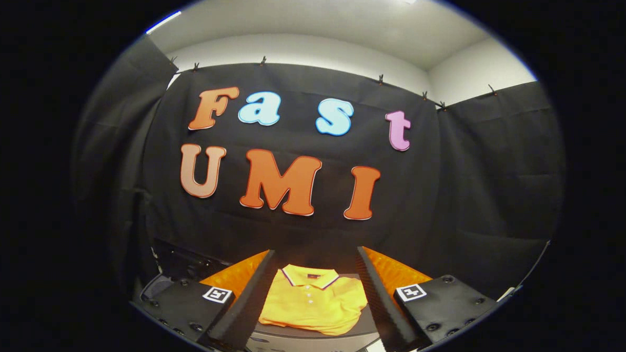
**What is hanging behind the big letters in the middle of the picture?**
a black curtain

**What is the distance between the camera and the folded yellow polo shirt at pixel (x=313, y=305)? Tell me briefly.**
11.4 in, roughly.

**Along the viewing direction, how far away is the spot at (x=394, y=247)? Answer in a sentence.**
It's roughly 36.5 in from the lens.

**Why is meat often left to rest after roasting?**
so it keeps its juices

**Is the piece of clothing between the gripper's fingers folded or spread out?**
folded

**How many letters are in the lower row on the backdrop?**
There are three letters in the lower row.

